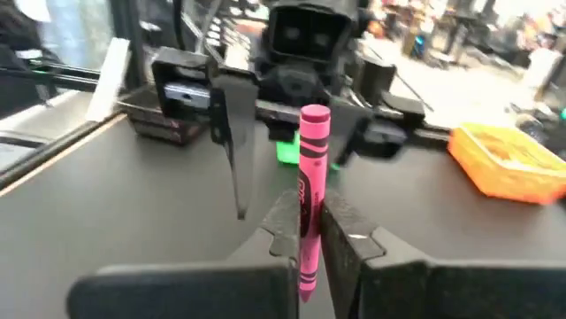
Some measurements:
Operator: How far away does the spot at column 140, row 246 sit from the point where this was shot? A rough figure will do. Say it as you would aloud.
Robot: Twenty-six centimetres.
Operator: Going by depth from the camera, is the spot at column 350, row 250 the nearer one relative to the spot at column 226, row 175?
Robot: Yes.
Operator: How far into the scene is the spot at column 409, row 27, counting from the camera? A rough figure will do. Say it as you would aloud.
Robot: Four hundred thirty-five centimetres.
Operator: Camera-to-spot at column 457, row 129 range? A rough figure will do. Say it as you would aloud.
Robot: Forty-eight centimetres.
